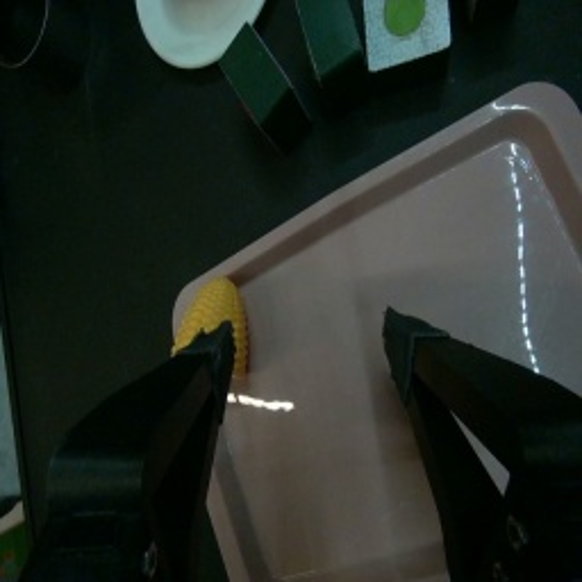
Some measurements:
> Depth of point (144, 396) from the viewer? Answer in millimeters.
89 millimeters
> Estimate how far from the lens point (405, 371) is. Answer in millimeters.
126 millimeters
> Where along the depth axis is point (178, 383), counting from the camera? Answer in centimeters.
9.6 centimeters
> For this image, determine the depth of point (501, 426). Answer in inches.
3.0 inches
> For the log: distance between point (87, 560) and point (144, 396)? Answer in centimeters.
3.0 centimeters
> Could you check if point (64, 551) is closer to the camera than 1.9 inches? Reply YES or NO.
NO
